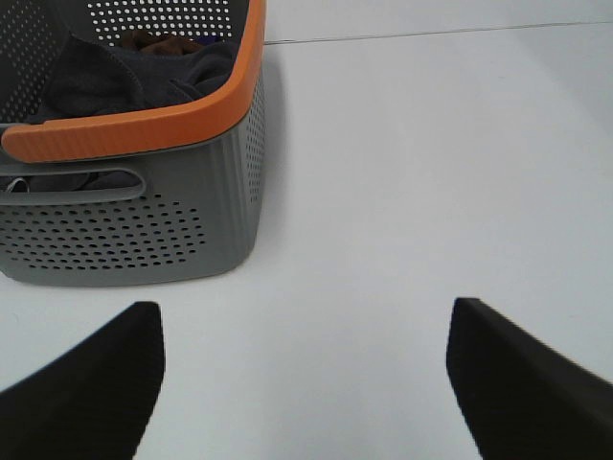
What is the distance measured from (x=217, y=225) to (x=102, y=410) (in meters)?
0.289

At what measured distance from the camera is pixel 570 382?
0.262ft

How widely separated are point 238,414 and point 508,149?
1.314 feet

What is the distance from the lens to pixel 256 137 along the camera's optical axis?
1.389ft

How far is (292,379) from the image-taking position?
36.7cm

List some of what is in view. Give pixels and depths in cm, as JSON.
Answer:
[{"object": "orange-rimmed grey basket", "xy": [145, 216], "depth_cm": 34.7}, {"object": "towel", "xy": [101, 80], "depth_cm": 43.9}]

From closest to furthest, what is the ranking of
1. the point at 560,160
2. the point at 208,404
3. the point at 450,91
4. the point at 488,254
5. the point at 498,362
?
the point at 498,362 → the point at 208,404 → the point at 488,254 → the point at 560,160 → the point at 450,91

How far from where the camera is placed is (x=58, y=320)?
0.405 meters

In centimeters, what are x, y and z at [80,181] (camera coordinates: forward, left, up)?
(42.6, 20.0, 2.5)

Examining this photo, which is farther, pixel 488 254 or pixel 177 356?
pixel 488 254

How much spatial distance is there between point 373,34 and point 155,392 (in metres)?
0.694

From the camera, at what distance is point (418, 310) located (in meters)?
0.405

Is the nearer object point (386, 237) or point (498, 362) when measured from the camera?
point (498, 362)

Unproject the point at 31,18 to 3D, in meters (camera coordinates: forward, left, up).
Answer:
(0.516, 0.296, 0.206)

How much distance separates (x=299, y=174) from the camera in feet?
1.701

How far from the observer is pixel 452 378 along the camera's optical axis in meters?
0.120

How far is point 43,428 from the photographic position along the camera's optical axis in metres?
0.067

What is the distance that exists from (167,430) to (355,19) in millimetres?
639
